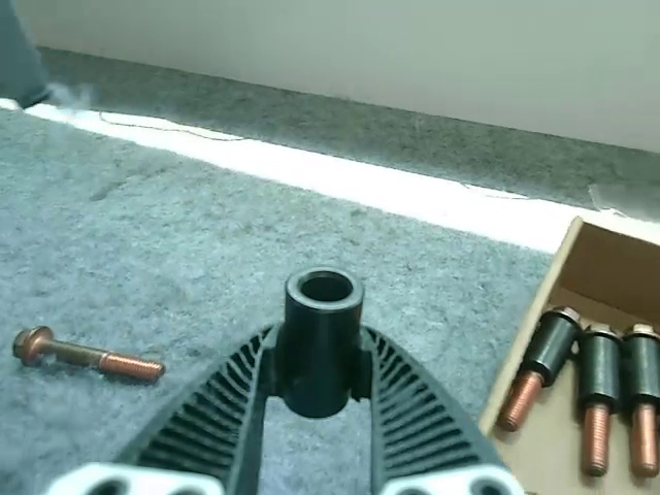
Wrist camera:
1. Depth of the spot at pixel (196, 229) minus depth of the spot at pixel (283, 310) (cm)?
5.4 cm
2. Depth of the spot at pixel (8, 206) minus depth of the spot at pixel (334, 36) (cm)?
-11.2 cm
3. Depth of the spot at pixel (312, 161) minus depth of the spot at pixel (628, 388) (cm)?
17.4 cm
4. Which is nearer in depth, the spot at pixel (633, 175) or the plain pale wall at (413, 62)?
the spot at pixel (633, 175)
